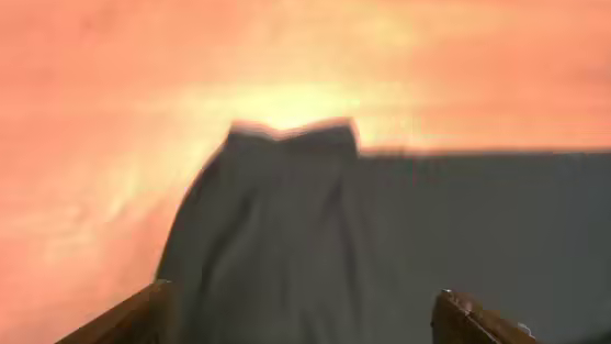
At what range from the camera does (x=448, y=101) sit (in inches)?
16.99

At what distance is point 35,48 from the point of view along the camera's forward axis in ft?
1.097

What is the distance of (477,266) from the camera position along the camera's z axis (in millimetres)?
394

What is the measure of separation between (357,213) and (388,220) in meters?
0.037

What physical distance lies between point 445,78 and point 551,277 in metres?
0.268

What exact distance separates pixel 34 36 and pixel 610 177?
2.266ft

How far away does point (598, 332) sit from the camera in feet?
1.354

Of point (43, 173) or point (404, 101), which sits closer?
point (43, 173)

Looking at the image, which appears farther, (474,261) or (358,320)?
(474,261)

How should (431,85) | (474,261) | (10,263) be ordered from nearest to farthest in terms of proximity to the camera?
(10,263) → (474,261) → (431,85)

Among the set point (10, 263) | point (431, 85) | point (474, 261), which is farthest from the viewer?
point (431, 85)

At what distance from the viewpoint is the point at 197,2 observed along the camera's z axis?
38.2 cm

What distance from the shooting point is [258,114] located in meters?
0.372

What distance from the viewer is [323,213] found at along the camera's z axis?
1.200 feet

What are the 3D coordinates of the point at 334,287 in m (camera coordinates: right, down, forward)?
(0.028, 0.114, 0.353)

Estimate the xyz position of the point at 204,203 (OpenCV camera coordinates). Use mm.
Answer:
(-96, 30, 341)

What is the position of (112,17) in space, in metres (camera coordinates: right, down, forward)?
(-0.194, -0.156, 0.358)

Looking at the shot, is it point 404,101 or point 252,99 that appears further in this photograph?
point 404,101

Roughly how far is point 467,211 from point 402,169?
9.3cm

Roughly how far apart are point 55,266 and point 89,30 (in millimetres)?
225

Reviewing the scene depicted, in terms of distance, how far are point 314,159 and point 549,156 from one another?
0.312m

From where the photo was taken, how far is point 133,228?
0.322 metres

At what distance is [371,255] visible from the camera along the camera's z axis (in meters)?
0.368
